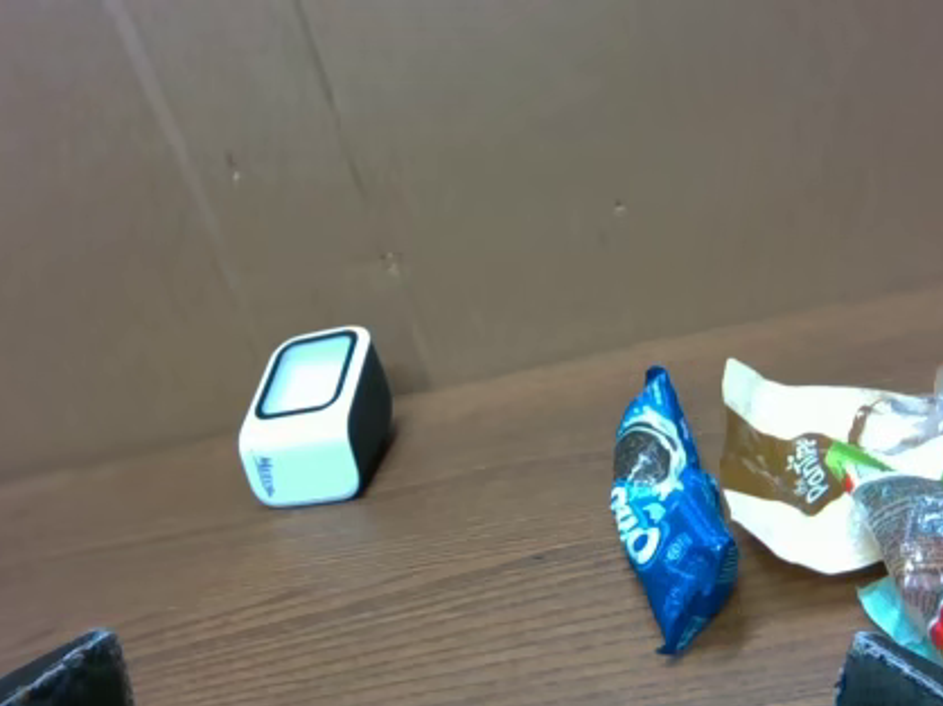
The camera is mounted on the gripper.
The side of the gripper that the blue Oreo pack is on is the right.
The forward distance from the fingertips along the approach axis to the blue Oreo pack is 7.8 inches.
